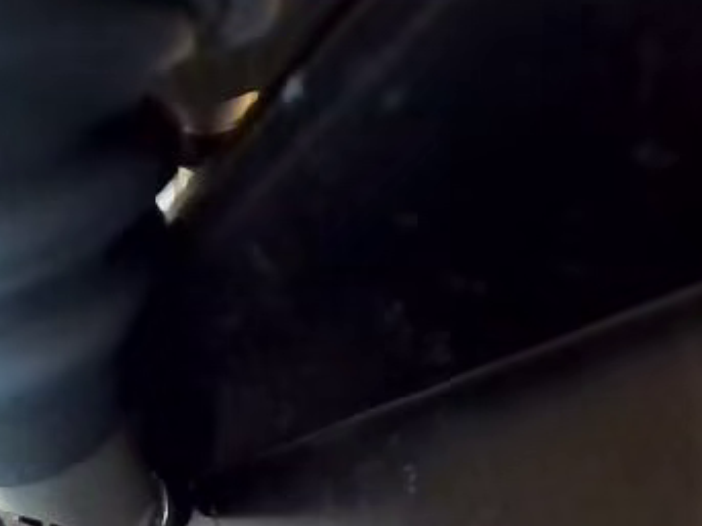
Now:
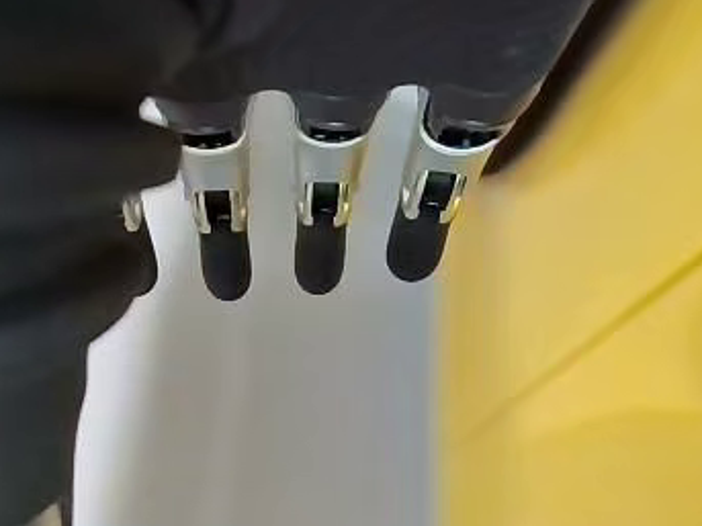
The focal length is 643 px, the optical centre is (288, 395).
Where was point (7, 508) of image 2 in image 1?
on the gripper
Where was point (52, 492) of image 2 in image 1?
on the gripper
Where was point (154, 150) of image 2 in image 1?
on the gripper
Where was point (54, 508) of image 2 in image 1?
on the gripper
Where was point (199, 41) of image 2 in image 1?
on the gripper
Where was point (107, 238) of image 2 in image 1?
on the gripper
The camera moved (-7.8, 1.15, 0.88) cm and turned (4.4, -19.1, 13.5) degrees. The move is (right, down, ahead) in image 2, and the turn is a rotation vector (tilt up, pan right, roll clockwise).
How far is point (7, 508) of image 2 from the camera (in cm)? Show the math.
Match in image 1: it moves with the camera, so can't triangulate
Estimated depth ~ 7.4 cm
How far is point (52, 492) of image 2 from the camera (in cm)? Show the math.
Match in image 1: it moves with the camera, so can't triangulate
Estimated depth ~ 7.9 cm
